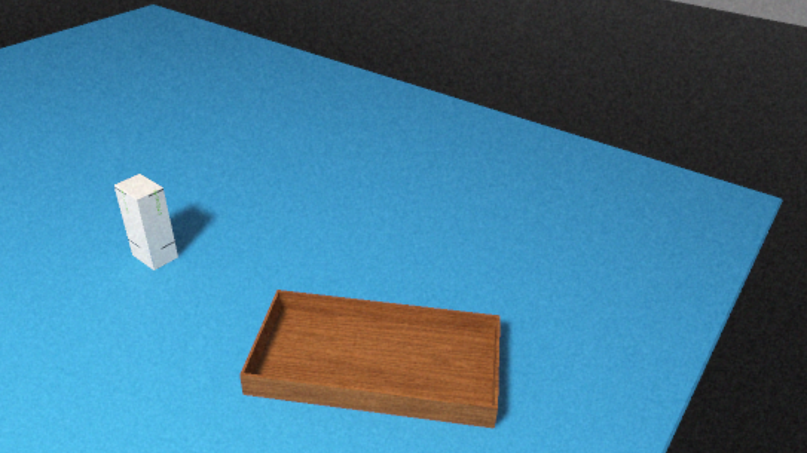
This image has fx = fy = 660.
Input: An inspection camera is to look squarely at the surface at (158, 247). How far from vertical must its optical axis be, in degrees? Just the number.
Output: 90
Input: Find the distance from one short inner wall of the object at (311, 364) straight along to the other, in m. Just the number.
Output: 0.17
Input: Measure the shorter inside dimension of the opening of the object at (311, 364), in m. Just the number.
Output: 0.09
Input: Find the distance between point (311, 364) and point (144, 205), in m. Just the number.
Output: 0.19
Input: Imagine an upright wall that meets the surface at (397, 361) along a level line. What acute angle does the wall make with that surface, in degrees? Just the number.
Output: 90
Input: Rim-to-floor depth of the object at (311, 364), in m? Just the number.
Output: 0.02
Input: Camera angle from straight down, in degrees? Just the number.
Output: 55
